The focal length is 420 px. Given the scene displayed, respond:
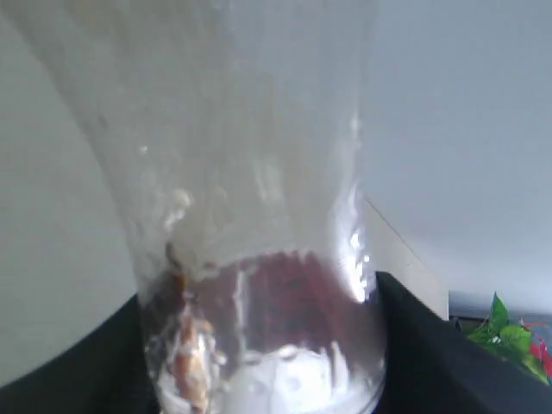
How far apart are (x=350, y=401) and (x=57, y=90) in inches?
12.18

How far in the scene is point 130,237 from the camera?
35.5 centimetres

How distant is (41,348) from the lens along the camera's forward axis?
0.958 ft

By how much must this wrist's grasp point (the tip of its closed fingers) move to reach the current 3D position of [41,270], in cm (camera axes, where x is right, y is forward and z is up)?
(-15.9, 17.3, -2.3)

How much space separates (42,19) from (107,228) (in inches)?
6.19

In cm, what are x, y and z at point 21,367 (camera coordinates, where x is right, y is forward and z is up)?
(-16.5, 28.0, -11.7)

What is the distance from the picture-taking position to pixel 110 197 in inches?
13.45

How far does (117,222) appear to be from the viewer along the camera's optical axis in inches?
13.65

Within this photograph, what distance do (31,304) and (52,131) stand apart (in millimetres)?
118

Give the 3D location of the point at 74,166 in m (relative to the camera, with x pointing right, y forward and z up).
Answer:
(-0.147, 0.314, 0.017)

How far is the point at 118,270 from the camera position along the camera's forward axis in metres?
0.347

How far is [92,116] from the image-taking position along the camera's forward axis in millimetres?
331

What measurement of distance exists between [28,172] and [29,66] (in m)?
0.070

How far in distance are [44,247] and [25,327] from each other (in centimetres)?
5.3

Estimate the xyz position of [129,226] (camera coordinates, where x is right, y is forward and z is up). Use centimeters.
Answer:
(-12.0, 35.2, -3.1)

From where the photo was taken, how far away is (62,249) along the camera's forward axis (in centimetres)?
30.6

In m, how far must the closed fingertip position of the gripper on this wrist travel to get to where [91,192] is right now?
0.251

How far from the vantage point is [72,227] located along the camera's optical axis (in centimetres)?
31.3

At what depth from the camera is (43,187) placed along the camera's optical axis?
29.4cm

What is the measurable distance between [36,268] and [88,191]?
0.065 meters
